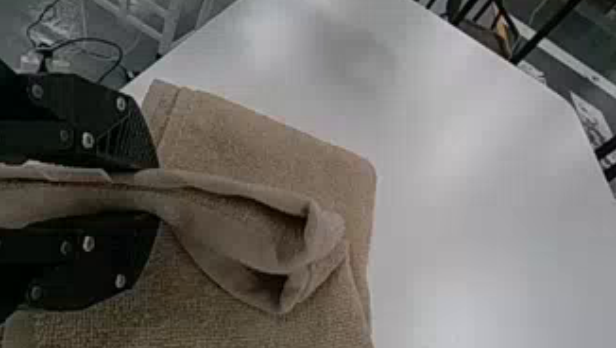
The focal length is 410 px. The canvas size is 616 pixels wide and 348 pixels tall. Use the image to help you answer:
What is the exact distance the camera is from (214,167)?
0.908ft

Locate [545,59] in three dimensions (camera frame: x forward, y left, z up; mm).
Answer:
(4315, -2453, 1182)

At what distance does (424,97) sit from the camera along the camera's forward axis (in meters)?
0.54

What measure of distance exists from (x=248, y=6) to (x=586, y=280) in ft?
1.58

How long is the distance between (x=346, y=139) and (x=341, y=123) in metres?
0.02

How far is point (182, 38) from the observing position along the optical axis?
1.65 metres

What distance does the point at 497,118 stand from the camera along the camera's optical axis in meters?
0.61

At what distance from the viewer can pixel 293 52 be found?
18.51 inches

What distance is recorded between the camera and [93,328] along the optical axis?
0.597ft

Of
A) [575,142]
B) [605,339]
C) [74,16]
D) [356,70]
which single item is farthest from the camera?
[74,16]

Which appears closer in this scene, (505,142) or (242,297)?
(242,297)

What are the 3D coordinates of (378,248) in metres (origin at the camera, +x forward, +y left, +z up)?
(0.328, -0.057, -0.060)

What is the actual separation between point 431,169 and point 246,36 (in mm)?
243

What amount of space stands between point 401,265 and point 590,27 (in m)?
8.31

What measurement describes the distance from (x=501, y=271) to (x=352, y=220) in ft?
0.55

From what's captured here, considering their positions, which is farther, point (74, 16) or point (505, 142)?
point (74, 16)

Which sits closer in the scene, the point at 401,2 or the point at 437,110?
the point at 437,110

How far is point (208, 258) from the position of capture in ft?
0.73

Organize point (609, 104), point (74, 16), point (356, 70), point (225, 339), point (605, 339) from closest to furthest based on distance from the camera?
1. point (225, 339)
2. point (605, 339)
3. point (356, 70)
4. point (74, 16)
5. point (609, 104)

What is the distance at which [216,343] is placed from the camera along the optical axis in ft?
0.67

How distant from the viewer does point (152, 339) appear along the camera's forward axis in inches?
7.50

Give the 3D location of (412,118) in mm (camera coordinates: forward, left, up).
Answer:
(493, -124, 66)

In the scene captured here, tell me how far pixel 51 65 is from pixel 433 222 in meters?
1.36
